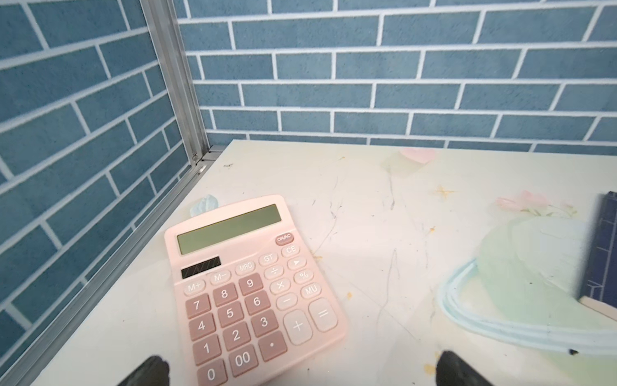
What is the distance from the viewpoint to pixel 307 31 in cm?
40.0

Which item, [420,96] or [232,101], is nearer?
[420,96]

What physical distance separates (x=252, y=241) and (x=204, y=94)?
0.330m

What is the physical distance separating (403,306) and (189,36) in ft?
1.507

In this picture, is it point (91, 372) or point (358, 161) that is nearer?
point (91, 372)

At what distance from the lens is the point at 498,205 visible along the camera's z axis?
0.318 meters

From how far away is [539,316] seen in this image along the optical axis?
0.716 ft

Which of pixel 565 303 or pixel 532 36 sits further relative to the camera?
pixel 532 36

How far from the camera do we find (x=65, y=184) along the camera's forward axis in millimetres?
287

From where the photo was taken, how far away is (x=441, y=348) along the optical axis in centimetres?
20.0

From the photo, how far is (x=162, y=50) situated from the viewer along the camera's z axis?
16.41 inches

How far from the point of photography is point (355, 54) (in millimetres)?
406

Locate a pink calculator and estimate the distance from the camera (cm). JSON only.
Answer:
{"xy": [252, 299], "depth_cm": 21.0}

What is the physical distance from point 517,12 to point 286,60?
11.97 inches

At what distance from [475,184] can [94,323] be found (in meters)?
0.421

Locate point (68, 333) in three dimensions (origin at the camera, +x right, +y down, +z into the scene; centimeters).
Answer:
(-19.8, 10.7, 22.2)

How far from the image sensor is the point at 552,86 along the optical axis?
0.384 m

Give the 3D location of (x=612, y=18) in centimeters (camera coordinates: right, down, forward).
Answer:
(36.1, -19.4, 33.9)
